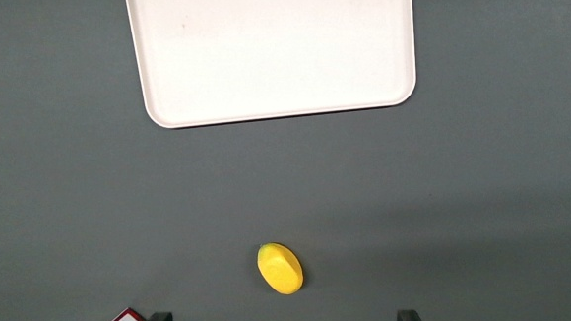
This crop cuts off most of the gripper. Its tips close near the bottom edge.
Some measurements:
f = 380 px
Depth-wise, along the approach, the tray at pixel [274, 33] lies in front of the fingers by 0.398 m.
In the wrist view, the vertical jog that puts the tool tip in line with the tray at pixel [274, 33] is 0.204 m up.
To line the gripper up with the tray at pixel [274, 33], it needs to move 0.036 m left.
